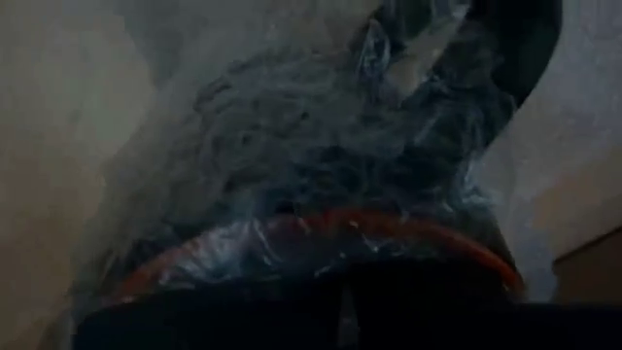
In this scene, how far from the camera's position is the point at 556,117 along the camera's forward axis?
17.0 cm

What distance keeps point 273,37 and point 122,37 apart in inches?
2.22

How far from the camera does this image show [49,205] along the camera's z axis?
0.149m

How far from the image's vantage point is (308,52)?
127 millimetres

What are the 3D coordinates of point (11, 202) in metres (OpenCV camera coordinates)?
(-0.140, 0.012, 0.145)

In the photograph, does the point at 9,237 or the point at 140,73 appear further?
the point at 9,237

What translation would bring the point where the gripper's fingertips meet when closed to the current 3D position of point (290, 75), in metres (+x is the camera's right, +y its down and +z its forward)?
(-0.019, -0.059, 0.019)

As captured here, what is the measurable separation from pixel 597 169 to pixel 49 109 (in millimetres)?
298

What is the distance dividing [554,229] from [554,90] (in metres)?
0.115

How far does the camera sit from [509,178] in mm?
188

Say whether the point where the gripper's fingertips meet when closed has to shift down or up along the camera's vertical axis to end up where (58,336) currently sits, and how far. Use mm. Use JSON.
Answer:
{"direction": "down", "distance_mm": 82}

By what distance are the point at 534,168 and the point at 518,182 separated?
0.038 feet

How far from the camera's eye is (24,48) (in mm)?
114

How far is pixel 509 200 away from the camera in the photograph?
0.651ft

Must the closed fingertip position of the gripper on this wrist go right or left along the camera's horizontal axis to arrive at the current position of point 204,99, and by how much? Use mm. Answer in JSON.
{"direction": "left", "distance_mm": 56}

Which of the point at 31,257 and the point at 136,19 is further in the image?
the point at 31,257

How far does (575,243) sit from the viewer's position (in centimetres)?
23.3

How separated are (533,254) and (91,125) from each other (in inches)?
11.29

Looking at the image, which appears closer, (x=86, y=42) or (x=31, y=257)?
(x=86, y=42)

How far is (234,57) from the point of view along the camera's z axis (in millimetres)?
126

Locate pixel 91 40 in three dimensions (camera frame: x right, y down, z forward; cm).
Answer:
(-8.2, -5.1, 11.6)

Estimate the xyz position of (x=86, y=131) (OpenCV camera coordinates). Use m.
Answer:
(-0.096, -0.019, 0.133)

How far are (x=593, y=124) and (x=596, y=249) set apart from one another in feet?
0.338

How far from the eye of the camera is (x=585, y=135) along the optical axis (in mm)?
181

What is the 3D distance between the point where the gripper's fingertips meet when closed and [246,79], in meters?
0.072
